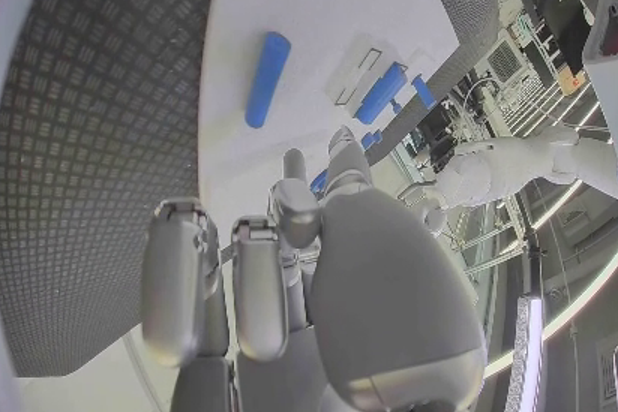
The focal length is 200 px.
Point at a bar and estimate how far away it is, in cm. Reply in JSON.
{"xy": [267, 78], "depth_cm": 9.9}
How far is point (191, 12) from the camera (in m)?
0.062
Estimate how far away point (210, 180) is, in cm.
17.0
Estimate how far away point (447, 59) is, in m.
0.331
